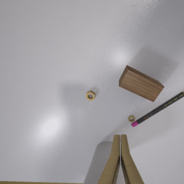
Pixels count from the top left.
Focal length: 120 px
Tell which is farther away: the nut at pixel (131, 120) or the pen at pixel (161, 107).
The nut is the farther one.
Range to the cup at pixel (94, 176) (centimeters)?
I'd estimate 19.0 centimeters.
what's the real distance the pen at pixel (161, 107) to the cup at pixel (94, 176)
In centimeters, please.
It comes to 17.2 centimeters.
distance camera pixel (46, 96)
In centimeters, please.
Maybe 24.8 centimeters.
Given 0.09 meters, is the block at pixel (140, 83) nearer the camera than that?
No.
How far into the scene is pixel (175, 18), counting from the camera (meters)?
Close to 0.150 meters.
